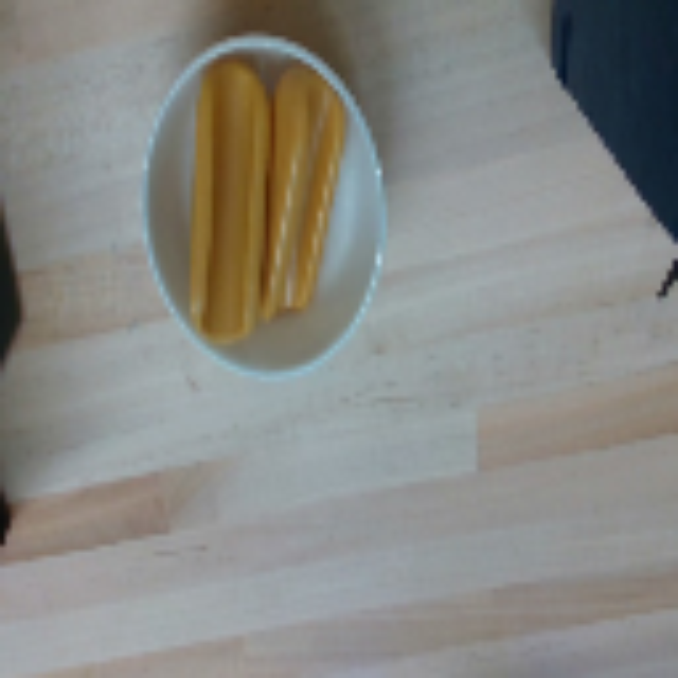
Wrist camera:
Depth to the hot dog bowl seen at (262, 203), please.

The estimated depth of the hot dog bowl seen at (262, 203) from the camera is 330 millimeters.

What distance is there between the hot dog bowl seen at (262, 203) and the surface at (346, 384)?

Straight-line distance, the hot dog bowl seen at (262, 203) to the surface at (346, 384): 98 millimeters.

How far away does the surface at (309, 452) sit from the point where this was shot?

The distance between the camera and the surface at (309, 452) comes out to 401 millimeters.

Determine the distance from the surface at (309, 452) to the surface at (431, 97).

Measured in 3D, the distance from the surface at (309, 452) to the surface at (431, 97) is 174 millimeters.

Less than 700 millimeters between the lens and the surface at (431, 97)?

Yes.

I want to know how far the surface at (145, 484) is from the camera.

The camera depth at the surface at (145, 484) is 412 millimeters.

Could you estimate how far the surface at (574, 511) is from the camera?

Relative to the camera, the surface at (574, 511) sits at a depth of 418 millimeters.

Which one is closer to the lens, the surface at (447, 97) or the surface at (346, 384), in this image?

Of the surface at (447, 97) and the surface at (346, 384), the lower depth value goes to the surface at (447, 97).

